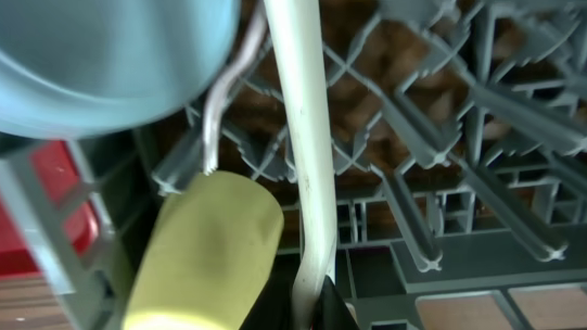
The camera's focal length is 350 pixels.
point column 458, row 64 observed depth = 19.3 cm.
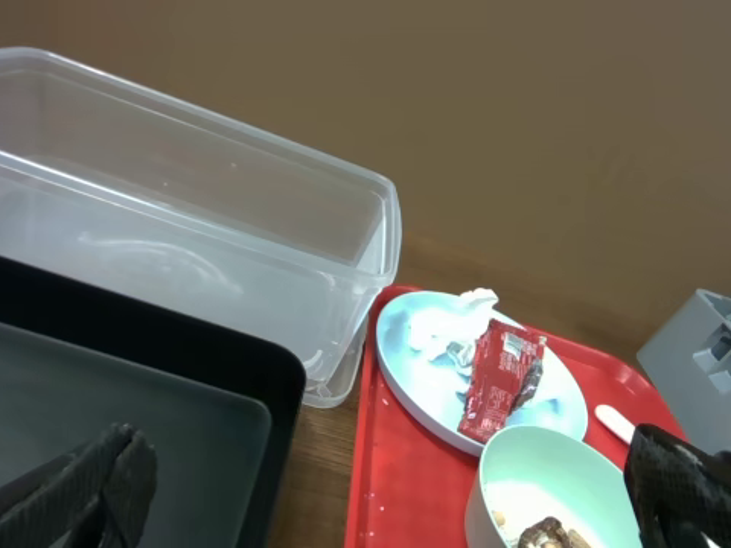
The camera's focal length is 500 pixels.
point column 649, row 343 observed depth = 54.7 cm.
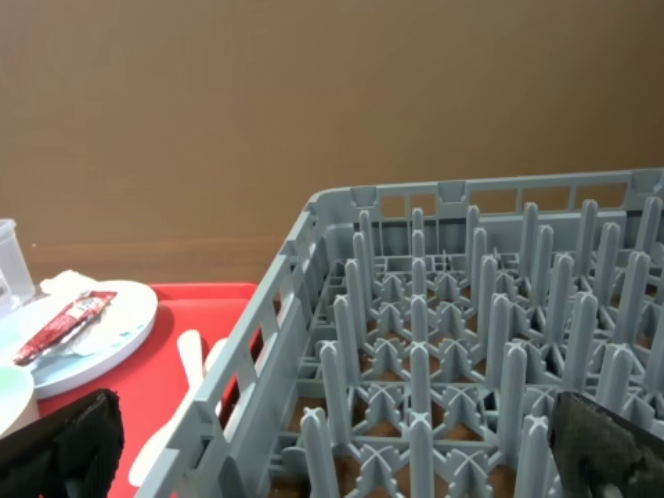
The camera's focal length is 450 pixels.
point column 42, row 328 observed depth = 42.7 cm.
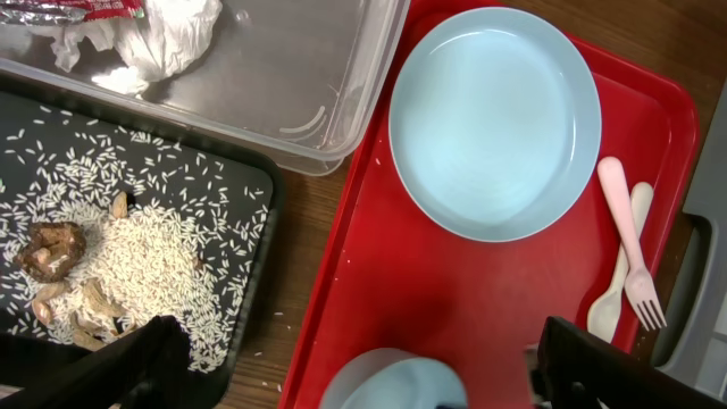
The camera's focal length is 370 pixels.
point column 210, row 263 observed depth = 27.9 cm.
